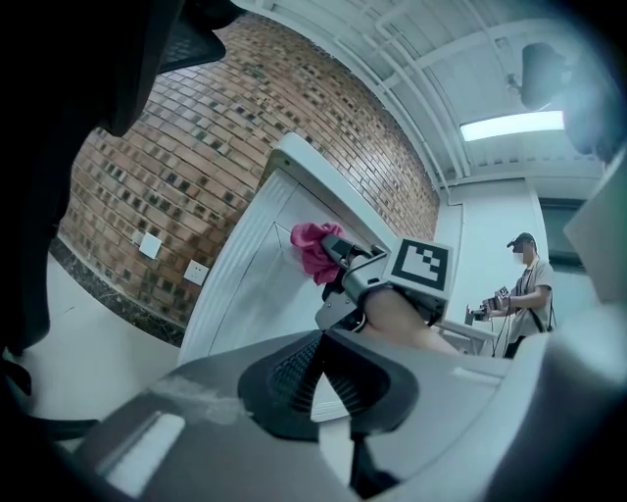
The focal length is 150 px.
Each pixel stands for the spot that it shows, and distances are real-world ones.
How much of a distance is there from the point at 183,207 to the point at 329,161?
2.679 ft

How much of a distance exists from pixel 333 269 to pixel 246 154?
0.725 m

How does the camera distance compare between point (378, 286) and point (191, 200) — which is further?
point (191, 200)

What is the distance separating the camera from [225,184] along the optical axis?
57.3 centimetres

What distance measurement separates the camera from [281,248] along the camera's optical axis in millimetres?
260

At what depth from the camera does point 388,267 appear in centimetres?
13.5

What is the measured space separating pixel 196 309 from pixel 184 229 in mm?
514

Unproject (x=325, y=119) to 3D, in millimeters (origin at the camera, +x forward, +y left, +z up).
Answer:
(786, -60, 890)

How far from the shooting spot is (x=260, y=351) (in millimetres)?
70

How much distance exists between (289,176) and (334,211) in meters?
0.116

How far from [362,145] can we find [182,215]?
1.219 m

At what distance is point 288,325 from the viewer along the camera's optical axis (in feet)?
0.922

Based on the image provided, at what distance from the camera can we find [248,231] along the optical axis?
0.754 feet

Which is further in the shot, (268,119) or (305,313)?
(268,119)

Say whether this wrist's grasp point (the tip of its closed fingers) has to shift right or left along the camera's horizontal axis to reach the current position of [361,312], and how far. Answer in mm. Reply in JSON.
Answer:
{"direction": "right", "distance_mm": 39}

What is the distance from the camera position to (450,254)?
4.73 inches

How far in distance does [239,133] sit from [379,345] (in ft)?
2.996

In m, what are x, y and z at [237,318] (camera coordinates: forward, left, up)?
(0.227, 0.137, -0.113)

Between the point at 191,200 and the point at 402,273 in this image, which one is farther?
the point at 191,200

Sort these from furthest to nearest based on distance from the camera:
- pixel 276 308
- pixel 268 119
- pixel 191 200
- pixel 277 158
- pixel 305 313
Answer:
1. pixel 268 119
2. pixel 191 200
3. pixel 305 313
4. pixel 276 308
5. pixel 277 158

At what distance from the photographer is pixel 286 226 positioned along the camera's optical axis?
263mm

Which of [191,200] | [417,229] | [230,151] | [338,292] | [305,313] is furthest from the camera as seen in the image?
[417,229]

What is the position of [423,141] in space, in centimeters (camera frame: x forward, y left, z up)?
(131.2, -129.9, 135.3)

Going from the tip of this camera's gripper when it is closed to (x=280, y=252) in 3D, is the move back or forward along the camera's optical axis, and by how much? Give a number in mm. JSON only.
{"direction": "forward", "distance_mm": 150}

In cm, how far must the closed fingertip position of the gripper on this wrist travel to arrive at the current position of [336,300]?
5.8

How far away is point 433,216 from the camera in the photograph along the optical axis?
1629 millimetres

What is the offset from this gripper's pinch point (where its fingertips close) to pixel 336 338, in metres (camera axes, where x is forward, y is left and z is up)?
(-0.020, -0.005, -0.004)
